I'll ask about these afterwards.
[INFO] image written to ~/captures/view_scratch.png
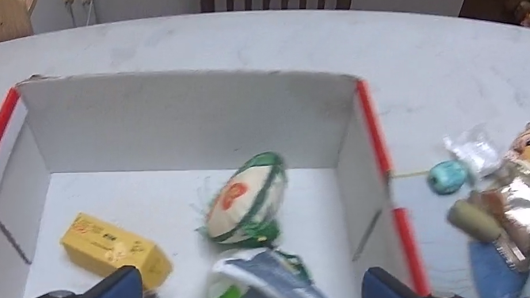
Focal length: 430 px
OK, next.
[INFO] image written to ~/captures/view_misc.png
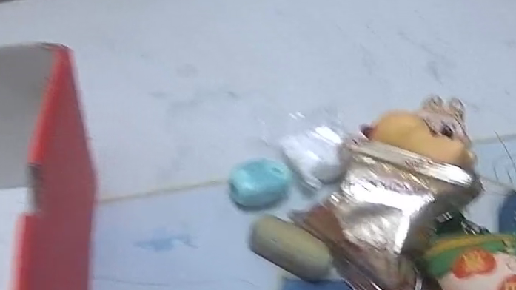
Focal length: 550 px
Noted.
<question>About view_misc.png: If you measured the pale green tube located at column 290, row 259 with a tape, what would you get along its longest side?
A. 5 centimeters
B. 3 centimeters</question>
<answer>A</answer>
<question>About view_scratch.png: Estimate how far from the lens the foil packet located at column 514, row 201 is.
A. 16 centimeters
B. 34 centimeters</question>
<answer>B</answer>
